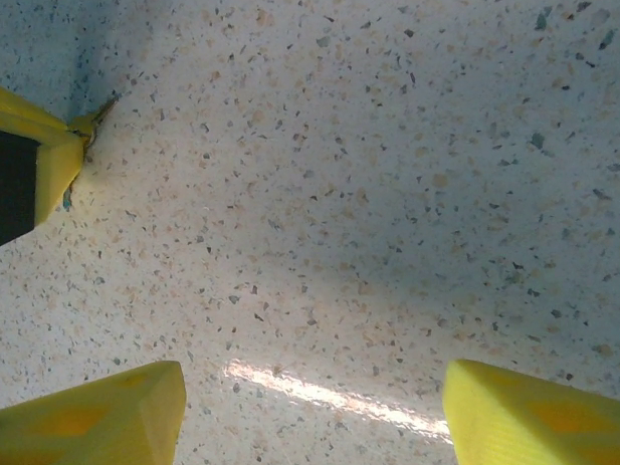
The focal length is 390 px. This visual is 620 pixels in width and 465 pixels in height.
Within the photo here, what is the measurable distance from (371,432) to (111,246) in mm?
130

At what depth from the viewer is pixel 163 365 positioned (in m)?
0.086

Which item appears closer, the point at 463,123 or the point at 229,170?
the point at 463,123

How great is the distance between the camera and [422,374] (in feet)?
0.400

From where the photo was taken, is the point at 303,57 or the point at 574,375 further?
the point at 303,57

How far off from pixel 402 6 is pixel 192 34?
0.258 feet

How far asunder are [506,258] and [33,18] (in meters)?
0.225

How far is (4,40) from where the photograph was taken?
0.191 metres

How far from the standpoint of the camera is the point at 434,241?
0.388 feet

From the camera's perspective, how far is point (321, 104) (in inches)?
5.10

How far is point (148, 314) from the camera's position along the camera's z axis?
16.4 cm

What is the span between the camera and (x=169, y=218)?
0.157m

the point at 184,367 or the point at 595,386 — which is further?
the point at 184,367

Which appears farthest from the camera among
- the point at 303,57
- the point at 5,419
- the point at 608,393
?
the point at 303,57

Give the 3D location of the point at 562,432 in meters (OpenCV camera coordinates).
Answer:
(0.040, 0.031, 0.061)

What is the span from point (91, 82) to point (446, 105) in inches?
5.85

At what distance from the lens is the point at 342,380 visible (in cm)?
13.2

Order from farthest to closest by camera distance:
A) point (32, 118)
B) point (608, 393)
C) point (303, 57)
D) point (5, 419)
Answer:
point (32, 118) > point (303, 57) > point (608, 393) > point (5, 419)

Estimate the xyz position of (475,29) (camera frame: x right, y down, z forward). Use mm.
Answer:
(47, -57, 111)

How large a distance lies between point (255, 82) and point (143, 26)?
5.9 centimetres

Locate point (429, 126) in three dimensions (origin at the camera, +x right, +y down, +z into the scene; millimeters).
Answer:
(35, -32, 117)

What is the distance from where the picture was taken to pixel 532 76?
0.106 metres

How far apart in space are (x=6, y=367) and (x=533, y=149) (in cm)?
26.1
